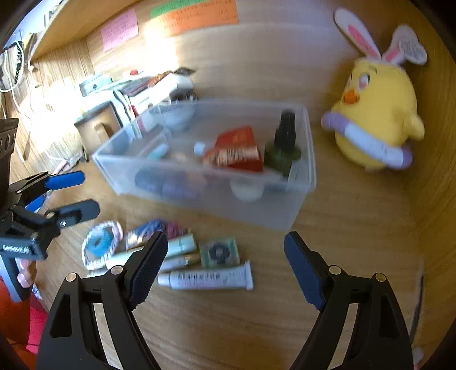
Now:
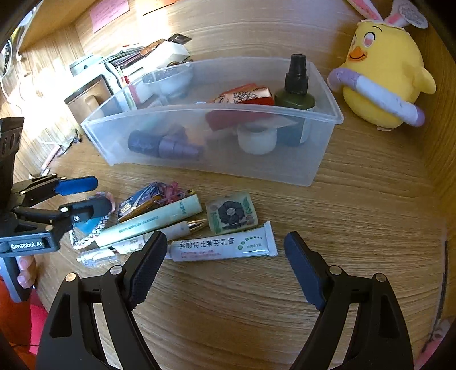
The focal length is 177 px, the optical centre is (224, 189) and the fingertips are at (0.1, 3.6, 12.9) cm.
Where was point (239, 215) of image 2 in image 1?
[225, 256]
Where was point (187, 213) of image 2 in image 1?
[184, 249]
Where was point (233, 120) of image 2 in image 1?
[226, 174]
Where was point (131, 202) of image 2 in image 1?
[137, 234]
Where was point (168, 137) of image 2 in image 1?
[170, 180]
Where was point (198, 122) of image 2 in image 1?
[196, 170]
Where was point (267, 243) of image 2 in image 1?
[246, 279]
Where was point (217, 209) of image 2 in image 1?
[208, 250]
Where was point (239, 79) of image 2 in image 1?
[237, 118]
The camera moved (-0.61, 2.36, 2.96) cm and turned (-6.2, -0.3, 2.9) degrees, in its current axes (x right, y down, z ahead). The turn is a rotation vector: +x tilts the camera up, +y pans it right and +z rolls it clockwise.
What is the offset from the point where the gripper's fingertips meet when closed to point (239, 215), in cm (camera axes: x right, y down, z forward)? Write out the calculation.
In image 1: (225, 256)
Lens distortion: too large to triangulate
Estimated depth ≈ 12.6 cm
Right of the camera = (x - centre x) × depth / focal length = (239 - 224) × 12.6 / 177 = 1.1 cm
Down from the camera = (y - centre y) × depth / focal length = (215 - 189) × 12.6 / 177 = 1.9 cm
Offset = (right, down, depth) - fingertips = (1.1, 1.9, 12.6) - (0.1, 3.6, 12.9) = (1.0, -1.7, -0.3) cm
Between the fingers? maybe
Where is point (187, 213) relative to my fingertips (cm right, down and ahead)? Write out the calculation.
In image 1: (184, 249)
Lens distortion: too large to triangulate
Estimated depth ≈ 13.5 cm
Right of the camera ≈ -3.0 cm
Down from the camera ≈ 1.9 cm
Offset = (right, down, depth) - fingertips = (-3.0, 1.9, 13.5) - (0.1, 3.6, 12.9) = (-3.1, -1.7, 0.6) cm
Between the fingers? maybe
